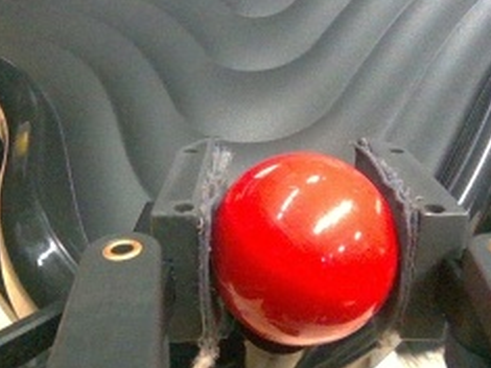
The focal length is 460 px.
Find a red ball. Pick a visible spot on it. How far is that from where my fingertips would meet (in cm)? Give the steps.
Where the fingertips would meet: pixel (285, 193), depth ≈ 11.4 cm
Red ball: pixel (306, 249), depth ≈ 7.5 cm
Ahead = object depth - fingertip depth = 7.5 - 11.4 = -3.9 cm
Right of the fingertips ≈ 0.0 cm
Down from the fingertips ≈ 0.7 cm
Distance = sqrt(ahead^2 + right^2 + down^2) = sqrt((-3.9)^2 + 0.0^2 + 0.7^2) = 4.0 cm
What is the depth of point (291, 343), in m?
0.081
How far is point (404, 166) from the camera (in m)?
0.096
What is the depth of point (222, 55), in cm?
18.7
